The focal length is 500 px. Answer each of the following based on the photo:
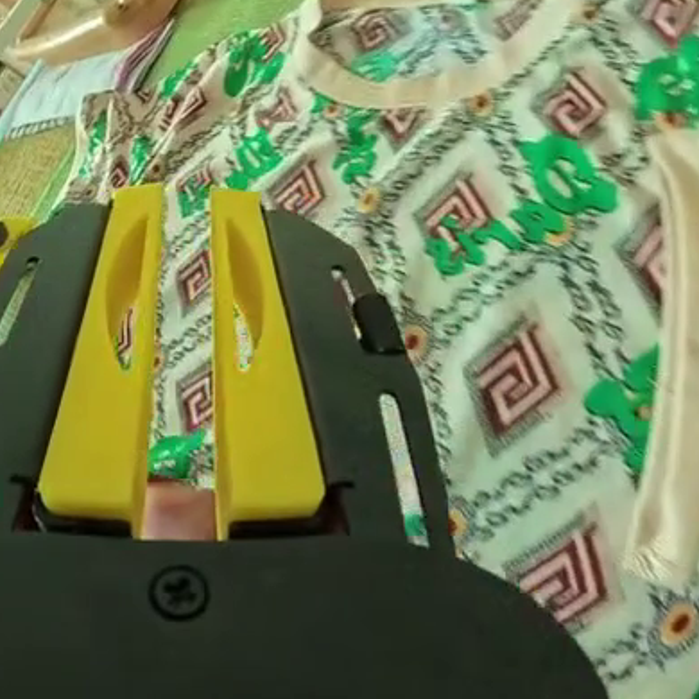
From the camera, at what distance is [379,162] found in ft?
0.973

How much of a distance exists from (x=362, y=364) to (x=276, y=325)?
0.62 inches

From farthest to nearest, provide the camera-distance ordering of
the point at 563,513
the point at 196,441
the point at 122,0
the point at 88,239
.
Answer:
the point at 122,0, the point at 196,441, the point at 563,513, the point at 88,239

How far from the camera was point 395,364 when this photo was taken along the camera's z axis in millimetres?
88

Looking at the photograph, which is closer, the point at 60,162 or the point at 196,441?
the point at 196,441

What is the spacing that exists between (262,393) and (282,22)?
409mm

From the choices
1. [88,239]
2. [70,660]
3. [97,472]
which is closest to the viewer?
[70,660]

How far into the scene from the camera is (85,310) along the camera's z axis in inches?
3.05

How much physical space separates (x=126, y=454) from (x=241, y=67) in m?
0.415

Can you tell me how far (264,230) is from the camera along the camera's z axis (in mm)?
101

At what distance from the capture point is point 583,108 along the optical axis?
9.46 inches

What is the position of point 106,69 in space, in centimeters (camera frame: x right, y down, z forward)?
(-28.1, -33.4, 49.5)

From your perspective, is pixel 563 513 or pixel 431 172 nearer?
pixel 563 513

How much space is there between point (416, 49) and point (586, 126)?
137mm

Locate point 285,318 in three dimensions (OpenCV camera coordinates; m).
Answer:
(-0.011, -0.005, 0.089)

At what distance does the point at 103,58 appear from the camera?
52.0 cm

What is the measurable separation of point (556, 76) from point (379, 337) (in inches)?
9.57

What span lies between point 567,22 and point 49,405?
1.059 ft

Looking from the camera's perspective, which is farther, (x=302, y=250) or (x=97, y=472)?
(x=302, y=250)

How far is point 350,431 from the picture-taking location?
7.8 centimetres

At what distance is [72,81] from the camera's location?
0.540m

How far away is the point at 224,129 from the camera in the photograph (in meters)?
0.377

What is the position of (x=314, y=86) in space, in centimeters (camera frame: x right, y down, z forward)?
(-1.7, -18.5, 33.4)
